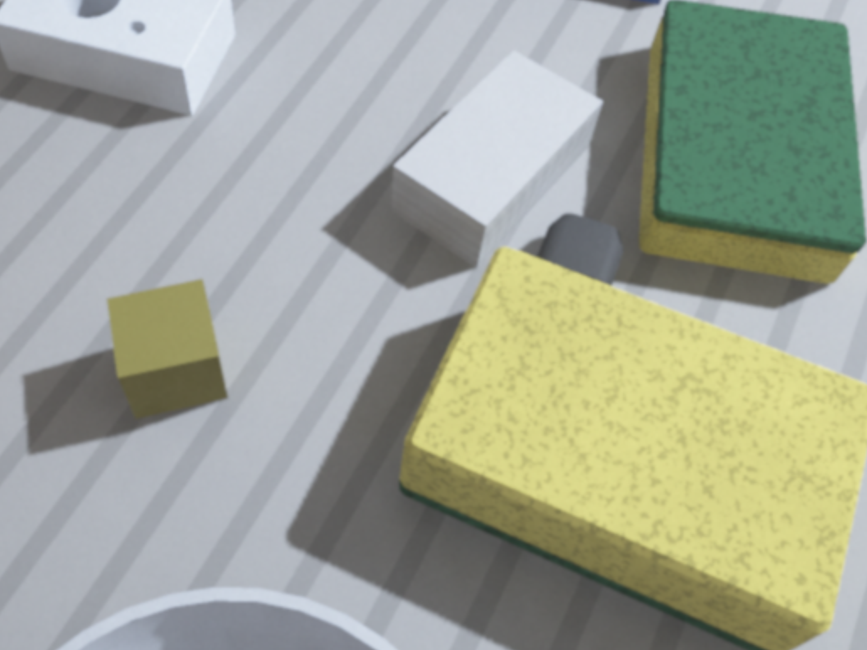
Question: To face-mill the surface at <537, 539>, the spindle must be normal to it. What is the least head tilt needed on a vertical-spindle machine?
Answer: 89 degrees

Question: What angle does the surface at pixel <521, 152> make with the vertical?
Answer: 90 degrees

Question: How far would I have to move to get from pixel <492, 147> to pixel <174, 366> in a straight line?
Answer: 12.7 cm

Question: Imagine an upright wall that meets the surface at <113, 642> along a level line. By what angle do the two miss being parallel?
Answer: 13 degrees

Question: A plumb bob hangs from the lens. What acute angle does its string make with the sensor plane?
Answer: 60 degrees

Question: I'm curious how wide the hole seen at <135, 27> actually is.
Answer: 0.7 cm

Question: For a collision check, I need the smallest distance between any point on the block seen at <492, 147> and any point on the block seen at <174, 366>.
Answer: 7.4 cm

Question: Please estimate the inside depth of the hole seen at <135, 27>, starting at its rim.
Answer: 0.3 cm

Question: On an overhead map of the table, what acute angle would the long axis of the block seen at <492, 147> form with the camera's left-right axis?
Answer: 52 degrees

